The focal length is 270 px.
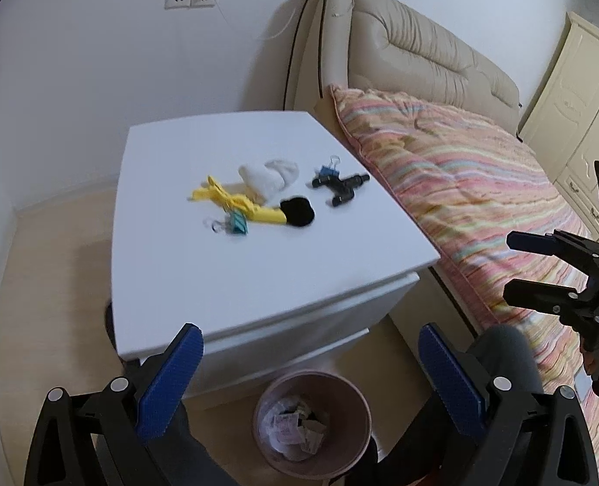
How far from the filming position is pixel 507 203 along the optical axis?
0.621 meters

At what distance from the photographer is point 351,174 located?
36.9cm

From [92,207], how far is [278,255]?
103.4cm

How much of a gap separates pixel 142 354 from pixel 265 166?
0.219 metres

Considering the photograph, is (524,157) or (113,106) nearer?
(113,106)

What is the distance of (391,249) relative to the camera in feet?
0.929

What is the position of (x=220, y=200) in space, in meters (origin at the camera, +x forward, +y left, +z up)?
(0.274, 0.084, 0.046)

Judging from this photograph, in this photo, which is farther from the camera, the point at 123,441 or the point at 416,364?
the point at 416,364

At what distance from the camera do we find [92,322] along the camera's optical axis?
0.577 metres

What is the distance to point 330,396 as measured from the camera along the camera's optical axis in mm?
486

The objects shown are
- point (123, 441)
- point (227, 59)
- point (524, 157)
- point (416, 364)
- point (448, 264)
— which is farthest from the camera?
point (524, 157)

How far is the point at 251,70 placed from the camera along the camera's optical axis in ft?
2.732

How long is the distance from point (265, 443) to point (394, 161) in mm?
704

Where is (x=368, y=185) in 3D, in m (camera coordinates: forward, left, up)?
(0.360, -0.096, 0.081)

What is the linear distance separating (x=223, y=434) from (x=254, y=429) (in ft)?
0.695

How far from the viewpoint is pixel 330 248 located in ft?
0.871

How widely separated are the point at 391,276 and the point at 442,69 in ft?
3.452

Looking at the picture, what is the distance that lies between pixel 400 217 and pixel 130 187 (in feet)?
1.113

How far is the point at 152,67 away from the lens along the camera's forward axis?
661mm

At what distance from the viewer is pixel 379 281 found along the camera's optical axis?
25.4cm

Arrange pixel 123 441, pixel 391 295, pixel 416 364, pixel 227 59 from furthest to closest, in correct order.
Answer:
pixel 227 59 > pixel 416 364 > pixel 391 295 > pixel 123 441

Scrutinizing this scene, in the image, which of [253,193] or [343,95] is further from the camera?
[343,95]

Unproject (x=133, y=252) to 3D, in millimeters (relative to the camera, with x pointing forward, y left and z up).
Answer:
(215, 156, -7)
